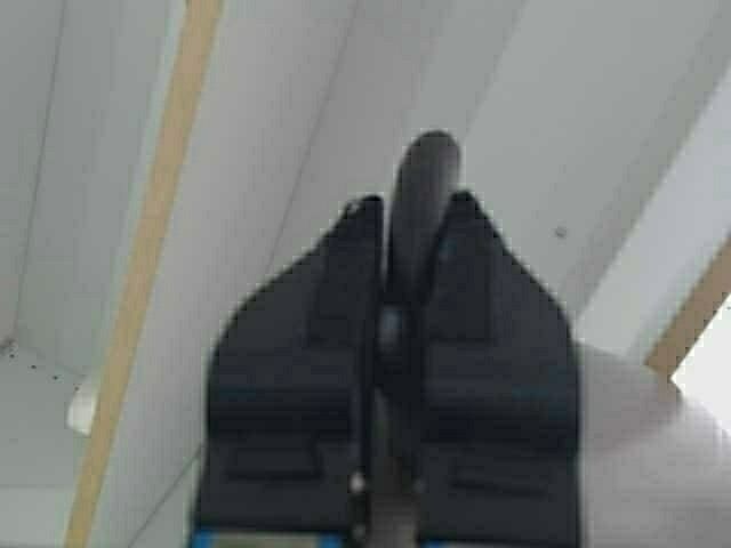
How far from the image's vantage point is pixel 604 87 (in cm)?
57.4

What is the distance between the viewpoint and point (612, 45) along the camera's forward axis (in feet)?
1.823

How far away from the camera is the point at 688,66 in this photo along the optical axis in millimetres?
546

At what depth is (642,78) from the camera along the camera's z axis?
1.839ft

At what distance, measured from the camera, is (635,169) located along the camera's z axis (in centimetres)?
59.5

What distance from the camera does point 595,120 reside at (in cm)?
58.8

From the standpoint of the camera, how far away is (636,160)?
59.3 centimetres

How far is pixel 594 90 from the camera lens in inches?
22.73
